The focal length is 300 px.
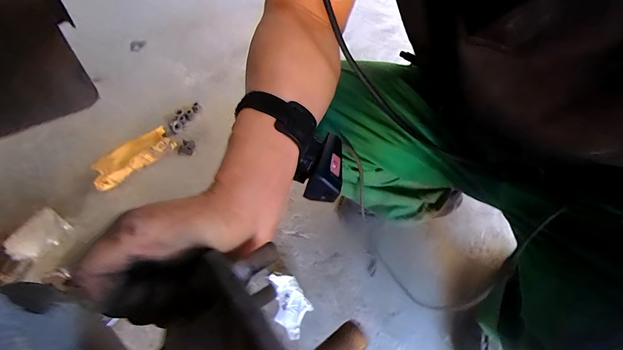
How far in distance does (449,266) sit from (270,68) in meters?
0.512

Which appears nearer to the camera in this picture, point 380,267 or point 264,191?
point 264,191

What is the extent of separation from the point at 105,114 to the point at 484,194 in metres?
0.911

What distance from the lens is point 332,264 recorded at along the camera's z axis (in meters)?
0.574

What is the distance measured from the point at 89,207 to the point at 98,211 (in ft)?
0.059

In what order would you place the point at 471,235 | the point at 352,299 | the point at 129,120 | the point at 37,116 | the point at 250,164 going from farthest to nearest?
the point at 129,120 > the point at 471,235 > the point at 352,299 > the point at 37,116 > the point at 250,164

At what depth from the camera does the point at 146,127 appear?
1.039 meters

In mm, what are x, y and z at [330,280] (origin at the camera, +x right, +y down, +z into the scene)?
(35, 194, 553)

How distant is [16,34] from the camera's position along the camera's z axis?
0.262 meters

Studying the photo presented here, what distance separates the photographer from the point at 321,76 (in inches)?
10.88

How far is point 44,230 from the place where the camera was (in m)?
0.577

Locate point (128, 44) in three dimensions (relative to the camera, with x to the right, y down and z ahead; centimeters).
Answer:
(-60.8, -43.3, 99.9)

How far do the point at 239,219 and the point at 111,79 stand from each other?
33.32 inches

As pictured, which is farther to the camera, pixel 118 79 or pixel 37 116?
pixel 118 79

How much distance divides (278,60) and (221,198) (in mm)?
135

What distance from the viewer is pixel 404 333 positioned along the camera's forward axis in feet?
1.647

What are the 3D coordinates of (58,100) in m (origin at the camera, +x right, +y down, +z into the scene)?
(-0.359, -0.107, 0.428)

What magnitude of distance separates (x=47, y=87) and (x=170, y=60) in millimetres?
852

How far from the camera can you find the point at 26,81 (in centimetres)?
33.7

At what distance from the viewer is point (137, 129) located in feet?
3.288

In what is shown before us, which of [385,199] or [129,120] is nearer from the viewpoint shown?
[385,199]

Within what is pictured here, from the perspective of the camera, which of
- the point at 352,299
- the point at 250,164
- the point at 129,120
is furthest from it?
the point at 129,120

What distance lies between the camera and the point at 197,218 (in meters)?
0.183
